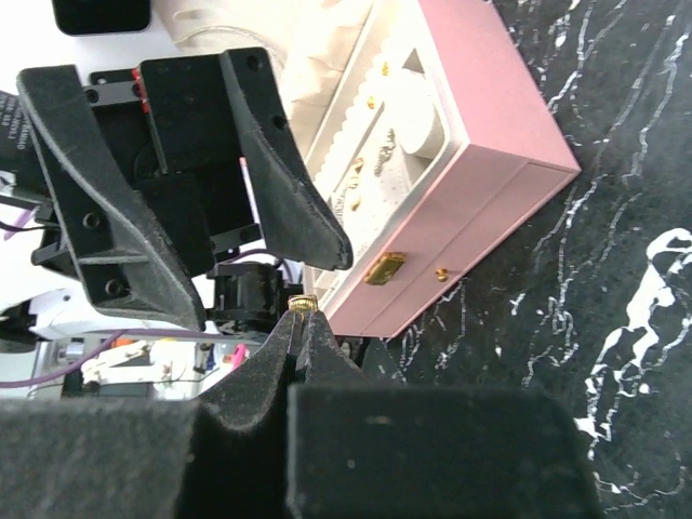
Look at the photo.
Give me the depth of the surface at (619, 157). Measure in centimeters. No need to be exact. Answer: Somewhere near 25 cm.
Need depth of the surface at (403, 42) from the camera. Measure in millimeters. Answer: I'd say 335 mm.
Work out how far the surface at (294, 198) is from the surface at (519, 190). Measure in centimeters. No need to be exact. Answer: My estimate is 14 cm.
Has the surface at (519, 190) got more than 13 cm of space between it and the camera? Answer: yep
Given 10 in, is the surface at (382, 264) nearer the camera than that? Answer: nope
